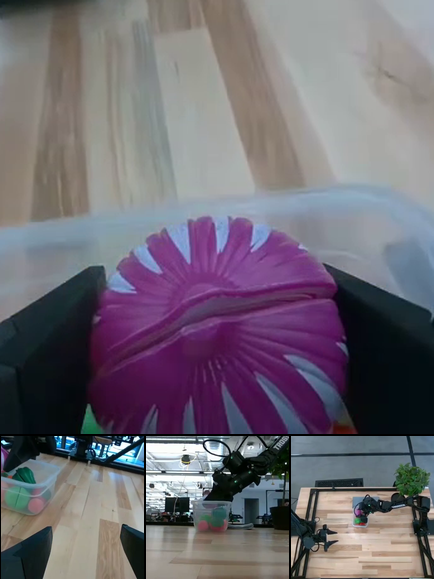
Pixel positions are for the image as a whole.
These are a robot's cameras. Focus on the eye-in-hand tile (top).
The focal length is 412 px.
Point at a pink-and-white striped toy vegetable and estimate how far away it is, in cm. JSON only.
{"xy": [218, 314], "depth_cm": 6.7}
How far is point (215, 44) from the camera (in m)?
0.309
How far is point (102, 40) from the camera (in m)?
0.336
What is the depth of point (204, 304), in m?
0.068
